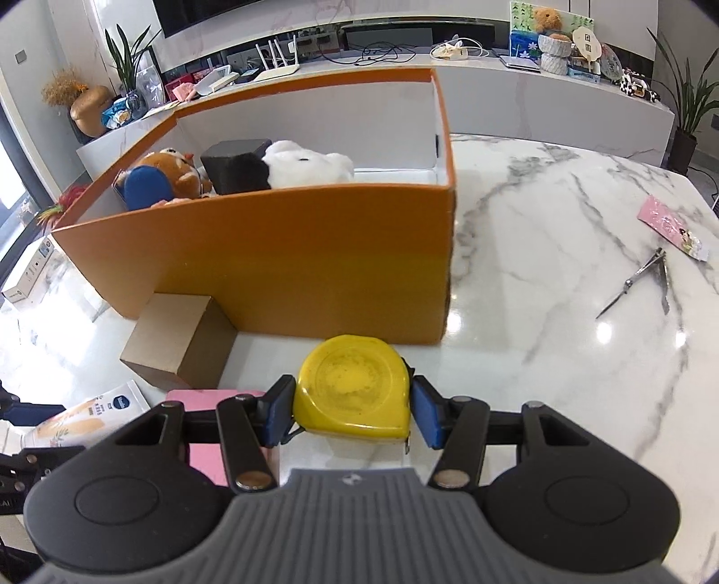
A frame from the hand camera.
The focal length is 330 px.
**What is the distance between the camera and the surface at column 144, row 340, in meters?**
The surface at column 144, row 340 sits about 0.191 meters away.

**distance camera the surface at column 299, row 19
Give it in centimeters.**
I'd estimate 110.9 centimeters.

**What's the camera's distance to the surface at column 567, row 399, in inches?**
The surface at column 567, row 399 sits about 6.7 inches away.

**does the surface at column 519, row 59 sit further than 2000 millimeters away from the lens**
no

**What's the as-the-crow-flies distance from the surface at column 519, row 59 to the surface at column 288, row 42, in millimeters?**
That's roughly 1019 millimeters.

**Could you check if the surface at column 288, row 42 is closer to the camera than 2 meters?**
yes

